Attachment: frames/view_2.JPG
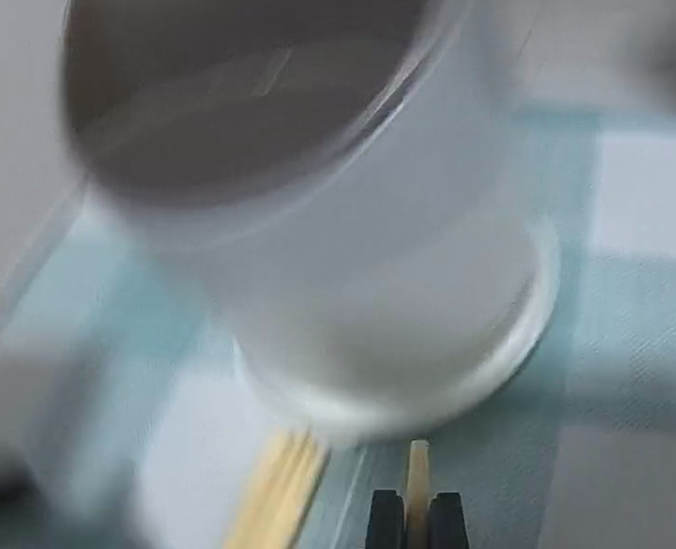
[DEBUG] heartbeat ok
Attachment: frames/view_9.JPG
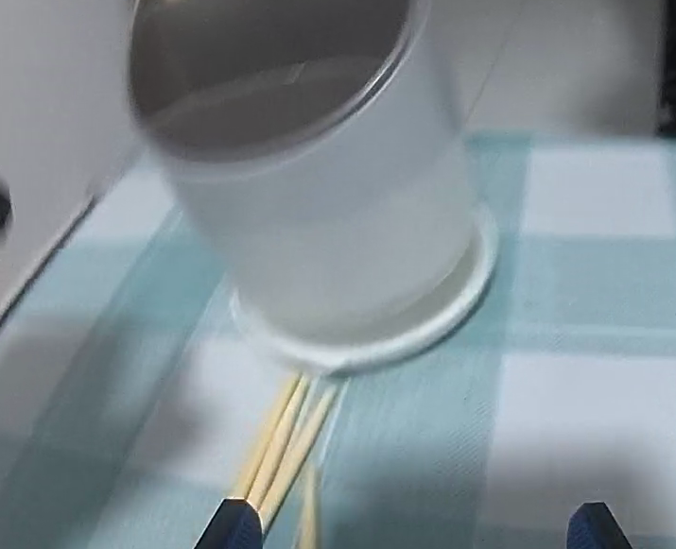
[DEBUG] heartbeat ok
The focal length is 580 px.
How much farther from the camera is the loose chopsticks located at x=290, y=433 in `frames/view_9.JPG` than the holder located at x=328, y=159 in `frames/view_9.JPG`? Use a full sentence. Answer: The camera's distance to the loose chopsticks located at x=290, y=433 in `frames/view_9.JPG` is greater than its distance to the holder located at x=328, y=159 in `frames/view_9.JPG` by 5.2 cm.
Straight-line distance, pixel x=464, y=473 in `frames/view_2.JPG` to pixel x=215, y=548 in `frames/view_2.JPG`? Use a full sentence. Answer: The segment joining pixel x=464, y=473 in `frames/view_2.JPG` and pixel x=215, y=548 in `frames/view_2.JPG` has a length of 9.1 cm.
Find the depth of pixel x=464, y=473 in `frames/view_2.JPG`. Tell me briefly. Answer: Pixel x=464, y=473 in `frames/view_2.JPG` sits 17.4 cm from the camera.
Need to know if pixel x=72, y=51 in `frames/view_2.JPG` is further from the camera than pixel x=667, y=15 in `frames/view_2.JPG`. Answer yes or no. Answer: No.
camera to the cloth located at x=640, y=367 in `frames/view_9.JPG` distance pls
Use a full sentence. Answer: Seen from the camera, the cloth located at x=640, y=367 in `frames/view_9.JPG` lies at a depth of 19.0 cm.
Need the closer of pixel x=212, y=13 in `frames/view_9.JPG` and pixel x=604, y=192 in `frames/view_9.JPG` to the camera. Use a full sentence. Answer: Pixel x=212, y=13 in `frames/view_9.JPG` and pixel x=604, y=192 in `frames/view_9.JPG` differ in depth, and the closer of them is pixel x=212, y=13 in `frames/view_9.JPG`.
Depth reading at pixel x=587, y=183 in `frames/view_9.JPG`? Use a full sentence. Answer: The distance from the camera to pixel x=587, y=183 in `frames/view_9.JPG` comes out to 27.5 cm.
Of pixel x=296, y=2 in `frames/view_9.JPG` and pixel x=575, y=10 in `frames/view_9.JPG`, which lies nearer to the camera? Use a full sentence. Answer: Of pixel x=296, y=2 in `frames/view_9.JPG` and pixel x=575, y=10 in `frames/view_9.JPG`, the lower depth value goes to pixel x=296, y=2 in `frames/view_9.JPG`.
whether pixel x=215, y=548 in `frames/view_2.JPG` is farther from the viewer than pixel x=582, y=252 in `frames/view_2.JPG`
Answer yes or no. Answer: No.
